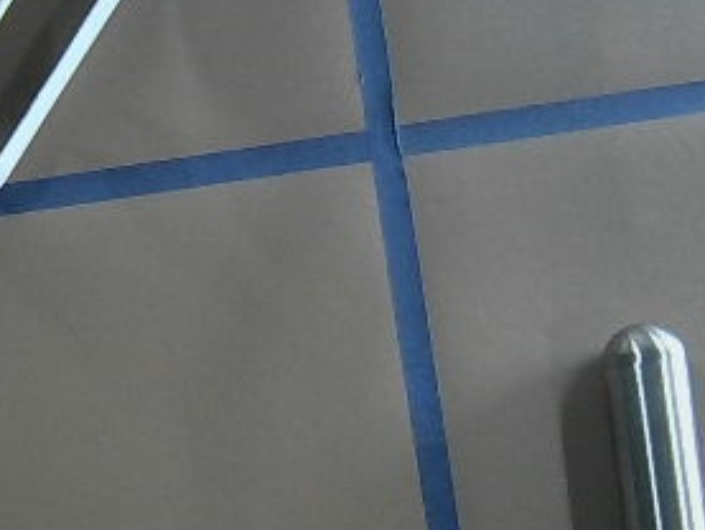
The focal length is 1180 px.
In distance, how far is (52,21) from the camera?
1.208 ft

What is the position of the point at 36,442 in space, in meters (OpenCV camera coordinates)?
(-0.096, 0.054, 0.352)

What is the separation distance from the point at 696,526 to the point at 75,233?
8.06 inches

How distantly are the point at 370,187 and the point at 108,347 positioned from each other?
0.095 m

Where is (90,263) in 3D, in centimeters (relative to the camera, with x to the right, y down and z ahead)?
(-8.0, -0.1, 36.1)

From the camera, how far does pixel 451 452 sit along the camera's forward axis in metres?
0.362

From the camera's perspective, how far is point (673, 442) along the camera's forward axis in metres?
0.352

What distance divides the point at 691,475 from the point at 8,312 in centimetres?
21.0

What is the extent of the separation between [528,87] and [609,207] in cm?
4.5

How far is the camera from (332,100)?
0.373 meters

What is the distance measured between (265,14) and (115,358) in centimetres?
11.6

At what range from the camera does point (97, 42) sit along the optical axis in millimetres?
370

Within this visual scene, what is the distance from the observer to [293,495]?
0.356 metres

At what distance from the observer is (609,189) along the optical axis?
1.234 ft

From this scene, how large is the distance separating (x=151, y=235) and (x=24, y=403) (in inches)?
2.54

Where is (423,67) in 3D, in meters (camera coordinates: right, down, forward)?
(0.022, -0.060, 0.377)

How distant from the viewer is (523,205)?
37.3 cm

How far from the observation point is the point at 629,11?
1.259ft
